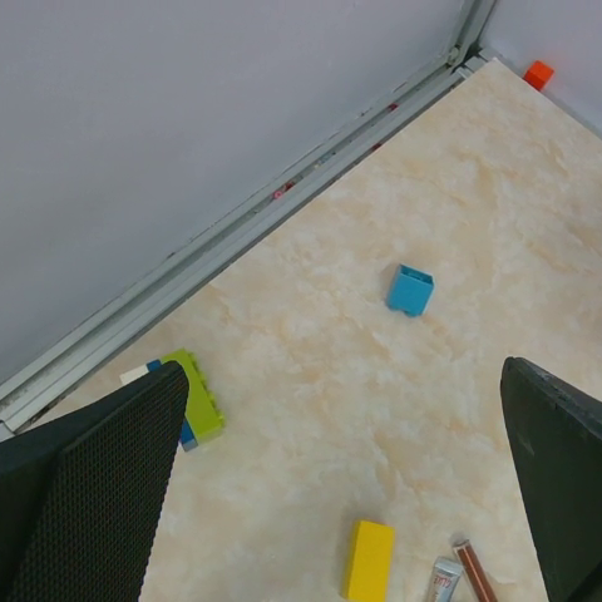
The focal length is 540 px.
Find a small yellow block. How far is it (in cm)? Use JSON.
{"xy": [373, 536], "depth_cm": 36.7}
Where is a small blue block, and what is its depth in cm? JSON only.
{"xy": [414, 282], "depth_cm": 44.9}
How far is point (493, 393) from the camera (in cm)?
45.3
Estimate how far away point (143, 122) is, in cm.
34.6
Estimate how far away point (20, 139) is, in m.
0.28
